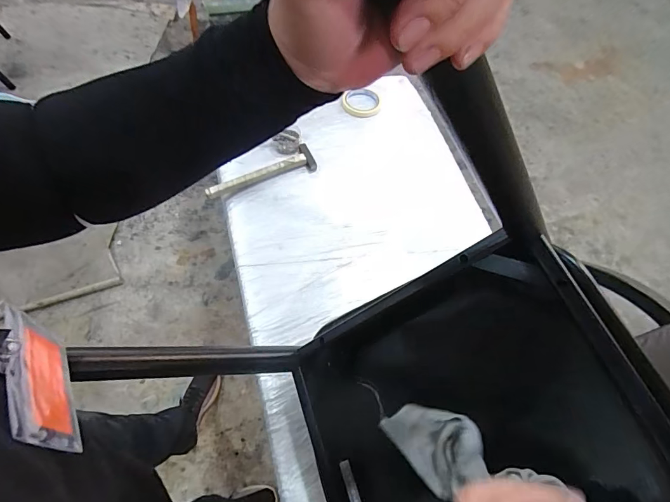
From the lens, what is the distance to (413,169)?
0.863 meters

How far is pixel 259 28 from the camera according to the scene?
0.655ft

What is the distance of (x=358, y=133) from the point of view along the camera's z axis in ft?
2.981

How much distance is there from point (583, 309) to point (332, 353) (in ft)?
1.047

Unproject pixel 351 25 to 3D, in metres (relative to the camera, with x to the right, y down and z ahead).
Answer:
(0.007, -0.092, 0.160)

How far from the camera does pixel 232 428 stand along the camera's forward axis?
124.0cm

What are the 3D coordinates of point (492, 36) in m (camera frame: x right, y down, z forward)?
(0.068, -0.092, 0.168)

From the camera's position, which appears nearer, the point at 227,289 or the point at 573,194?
the point at 227,289

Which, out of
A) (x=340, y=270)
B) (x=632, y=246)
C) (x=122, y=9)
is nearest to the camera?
(x=340, y=270)

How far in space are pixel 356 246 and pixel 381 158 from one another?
0.238 metres

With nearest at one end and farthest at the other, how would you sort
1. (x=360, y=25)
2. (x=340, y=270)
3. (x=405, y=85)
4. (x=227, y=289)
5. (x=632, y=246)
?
(x=360, y=25) → (x=340, y=270) → (x=405, y=85) → (x=227, y=289) → (x=632, y=246)

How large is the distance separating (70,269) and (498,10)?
5.493ft

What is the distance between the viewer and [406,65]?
163 mm

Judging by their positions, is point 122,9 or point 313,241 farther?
point 122,9

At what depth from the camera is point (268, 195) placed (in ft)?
2.688

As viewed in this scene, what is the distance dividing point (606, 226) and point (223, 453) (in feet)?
5.699

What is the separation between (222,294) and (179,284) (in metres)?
0.169

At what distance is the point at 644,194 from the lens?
1706 mm

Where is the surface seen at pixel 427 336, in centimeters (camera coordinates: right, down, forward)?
(12.4, 11.5, 52.3)

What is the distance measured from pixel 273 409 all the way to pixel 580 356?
1.467ft

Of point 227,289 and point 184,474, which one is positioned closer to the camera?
point 184,474

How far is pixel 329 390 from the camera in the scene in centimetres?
56.2

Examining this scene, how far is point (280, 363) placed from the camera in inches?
22.11
